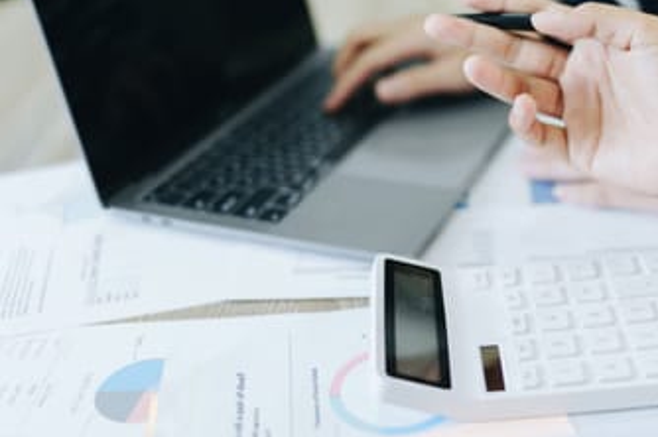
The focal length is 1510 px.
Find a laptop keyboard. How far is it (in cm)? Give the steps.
Pixel: (270, 156)
Edges: (148, 201), (373, 99)
Span in pixels = sqrt((373 - 148)**2 + (201 - 99)**2) = 247 px
Real span ~ 15.2 cm
Distance = focal length * real span / span in pixels = 1510 * 15.2 / 247 = 92.9 cm
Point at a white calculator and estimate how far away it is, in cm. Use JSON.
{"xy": [546, 337], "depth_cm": 73.9}
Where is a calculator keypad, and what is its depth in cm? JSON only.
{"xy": [601, 321], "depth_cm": 74.8}
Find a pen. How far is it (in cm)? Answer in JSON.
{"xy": [526, 26], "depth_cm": 83.8}
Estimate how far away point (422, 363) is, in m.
0.72
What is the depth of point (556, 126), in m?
0.85
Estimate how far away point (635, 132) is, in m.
0.83
